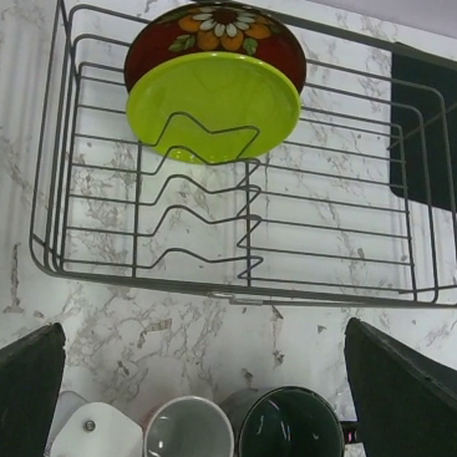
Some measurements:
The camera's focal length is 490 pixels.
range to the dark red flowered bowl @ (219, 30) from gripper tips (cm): 29.9
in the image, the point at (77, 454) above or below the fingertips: below
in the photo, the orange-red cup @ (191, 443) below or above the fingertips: below
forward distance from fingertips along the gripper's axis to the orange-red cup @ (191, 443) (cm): 6.8
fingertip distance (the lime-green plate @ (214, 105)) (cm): 30.3
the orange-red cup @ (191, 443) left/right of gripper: left
